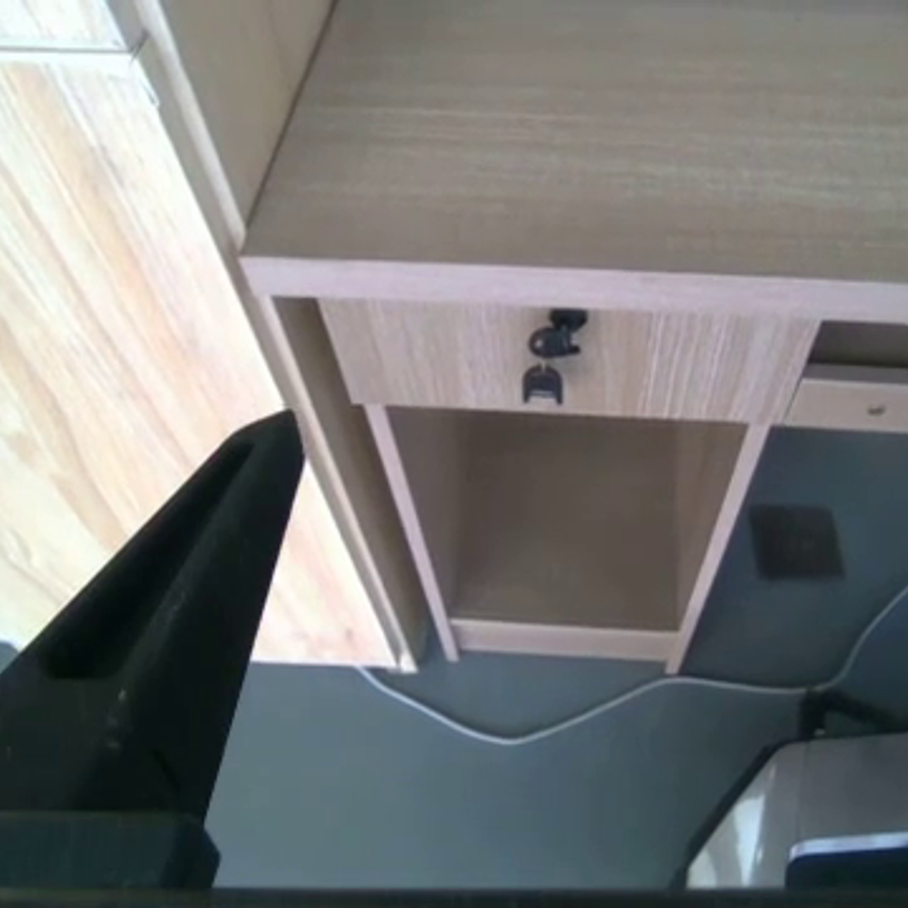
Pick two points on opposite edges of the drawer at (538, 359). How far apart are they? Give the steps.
Actual size ≈ 28.3 cm
Endpoints: (337, 352), (801, 370)
Apparent size = √((801 - 337)² + (370 - 352)²) = 464 px
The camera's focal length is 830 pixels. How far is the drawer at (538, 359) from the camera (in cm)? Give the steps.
Depth = focal length × actual size / apparent size = 830 × 28.3 / 464 = 50.6 cm
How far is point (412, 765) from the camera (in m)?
0.97
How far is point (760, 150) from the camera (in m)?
0.48
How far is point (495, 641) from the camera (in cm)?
99.9
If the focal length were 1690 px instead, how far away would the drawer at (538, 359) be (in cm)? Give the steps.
Depth = focal length × actual size / apparent size = 1690 × 28.3 / 464 = 103.1 cm
